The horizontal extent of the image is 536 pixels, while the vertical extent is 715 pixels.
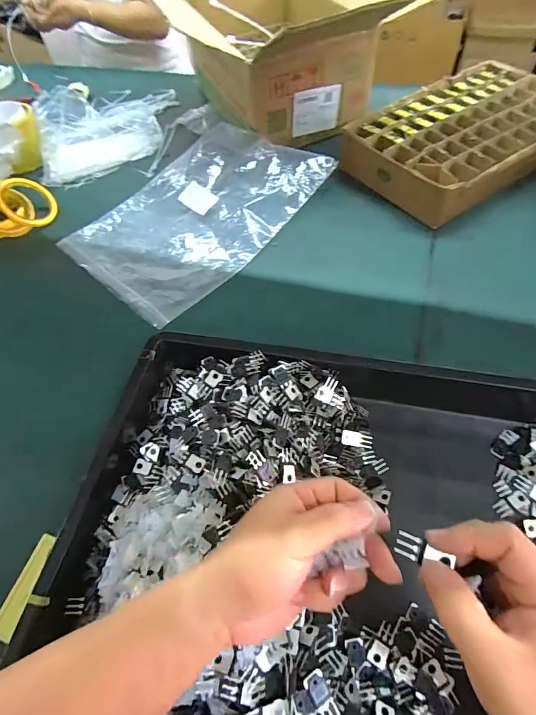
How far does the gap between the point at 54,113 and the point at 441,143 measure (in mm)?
811

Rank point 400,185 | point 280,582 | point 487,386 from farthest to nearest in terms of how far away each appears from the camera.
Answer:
1. point 400,185
2. point 487,386
3. point 280,582

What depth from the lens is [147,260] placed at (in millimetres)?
656

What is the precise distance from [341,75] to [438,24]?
1.936m

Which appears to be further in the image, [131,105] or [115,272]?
[131,105]

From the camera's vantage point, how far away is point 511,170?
0.601 m

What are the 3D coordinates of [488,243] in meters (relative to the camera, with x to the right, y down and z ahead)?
(0.378, -0.195, 0.656)

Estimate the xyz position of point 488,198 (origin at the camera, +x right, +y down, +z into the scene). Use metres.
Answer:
(0.370, -0.266, 0.642)

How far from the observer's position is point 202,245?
66.1cm

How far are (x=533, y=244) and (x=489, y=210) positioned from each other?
0.308ft

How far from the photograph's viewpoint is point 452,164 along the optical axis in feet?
2.013

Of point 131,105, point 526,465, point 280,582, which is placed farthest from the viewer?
point 131,105

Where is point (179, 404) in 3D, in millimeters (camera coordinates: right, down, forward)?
(-106, 56, 457)

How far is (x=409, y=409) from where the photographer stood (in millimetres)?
454

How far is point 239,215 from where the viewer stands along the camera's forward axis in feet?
2.199

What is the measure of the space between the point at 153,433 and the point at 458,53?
2608 millimetres

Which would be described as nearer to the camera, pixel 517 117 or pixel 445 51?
pixel 517 117

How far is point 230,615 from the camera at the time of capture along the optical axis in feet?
0.760

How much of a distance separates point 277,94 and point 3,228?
0.557 m

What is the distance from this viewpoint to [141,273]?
0.635 metres

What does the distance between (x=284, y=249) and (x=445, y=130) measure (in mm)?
384

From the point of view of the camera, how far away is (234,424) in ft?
1.342

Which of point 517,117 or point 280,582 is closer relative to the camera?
point 280,582
